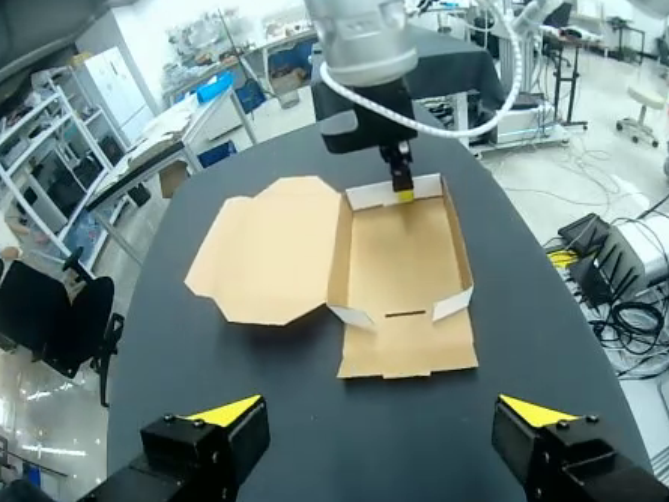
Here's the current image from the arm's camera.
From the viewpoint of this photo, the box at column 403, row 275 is 37.5cm away.
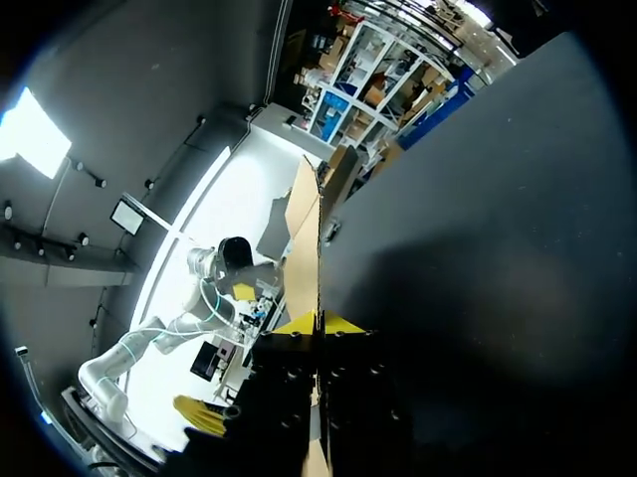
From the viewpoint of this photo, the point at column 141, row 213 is 125.7cm away.
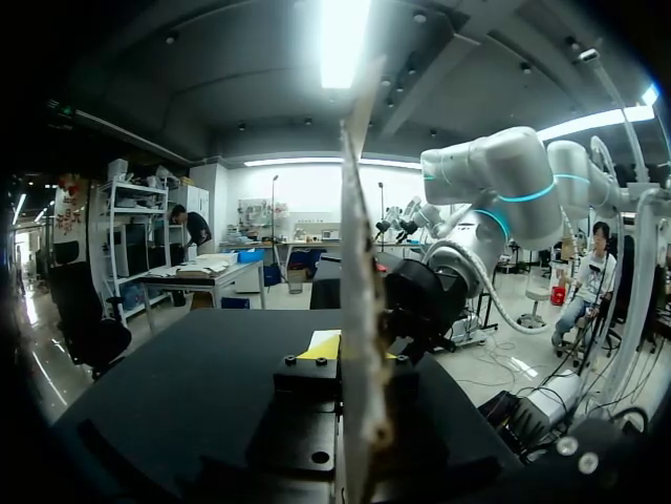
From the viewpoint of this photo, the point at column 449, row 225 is 130.6cm away.
